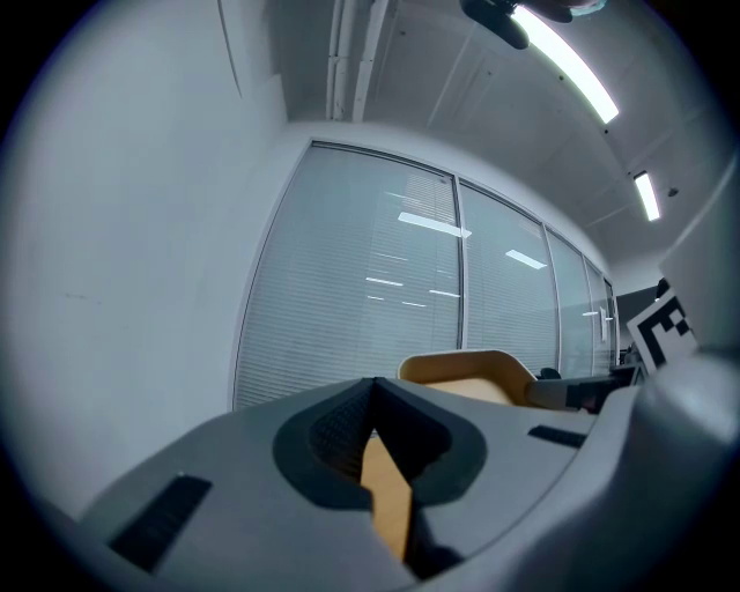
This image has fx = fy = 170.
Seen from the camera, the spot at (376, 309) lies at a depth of 753 mm.
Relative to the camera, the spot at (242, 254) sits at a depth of 649 mm.
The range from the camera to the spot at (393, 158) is 929 mm.
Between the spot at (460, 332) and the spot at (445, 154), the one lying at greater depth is the spot at (445, 154).
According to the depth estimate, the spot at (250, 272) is 650 mm from the camera.
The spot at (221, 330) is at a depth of 578 mm.
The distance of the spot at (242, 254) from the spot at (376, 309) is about 640 mm.
